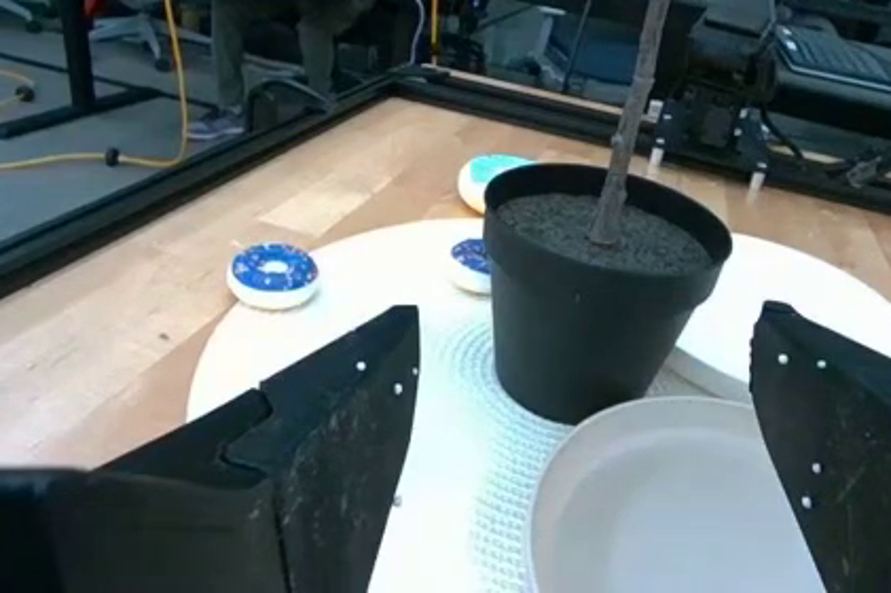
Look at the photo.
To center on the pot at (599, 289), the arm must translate right.
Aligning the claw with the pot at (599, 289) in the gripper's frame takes 2 centimetres right and 7 centimetres down.
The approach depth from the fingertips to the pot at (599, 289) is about 17 centimetres.
